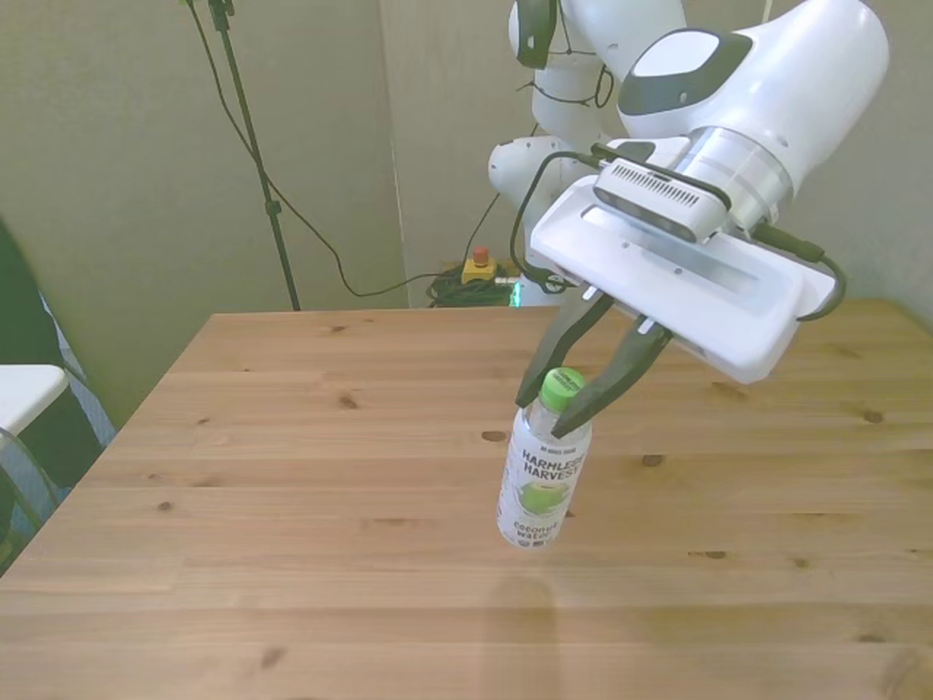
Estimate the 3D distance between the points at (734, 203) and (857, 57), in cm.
12.5
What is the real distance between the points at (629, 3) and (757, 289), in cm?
38.7
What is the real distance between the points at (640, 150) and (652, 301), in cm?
11.7
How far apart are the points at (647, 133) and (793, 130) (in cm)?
11.2
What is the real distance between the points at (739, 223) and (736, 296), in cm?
5.2
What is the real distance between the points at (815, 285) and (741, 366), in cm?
6.7
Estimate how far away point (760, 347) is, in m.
0.34
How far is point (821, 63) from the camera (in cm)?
36.7
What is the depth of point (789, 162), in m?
0.37
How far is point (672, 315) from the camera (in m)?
0.37
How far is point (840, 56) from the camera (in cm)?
36.7
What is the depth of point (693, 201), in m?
0.38
